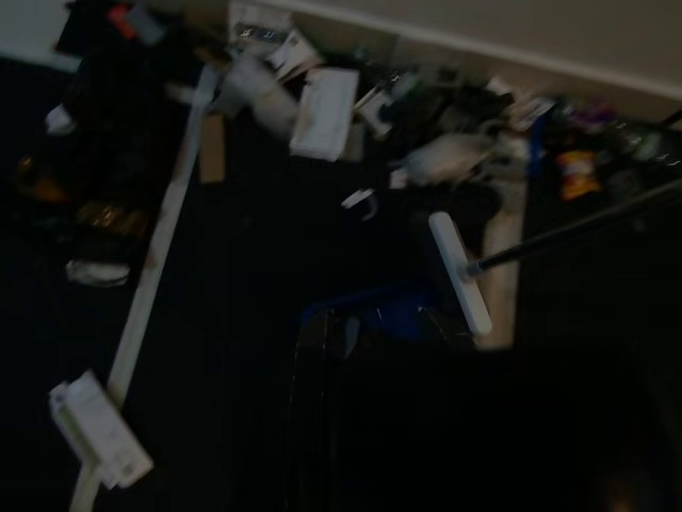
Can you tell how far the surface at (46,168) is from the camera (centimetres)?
Roughly 56.1 cm
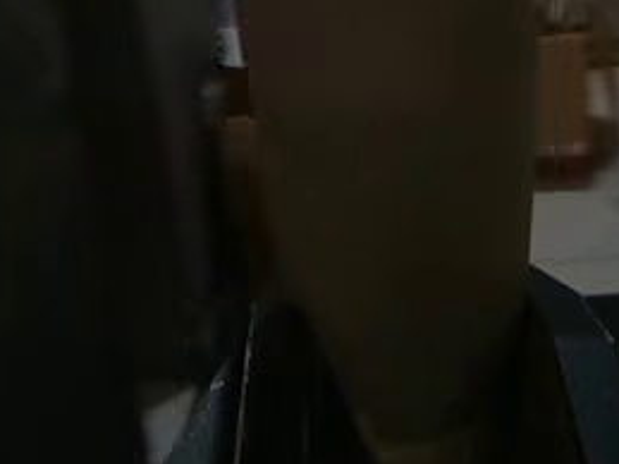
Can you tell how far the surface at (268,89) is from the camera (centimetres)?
Roughly 7.3 cm
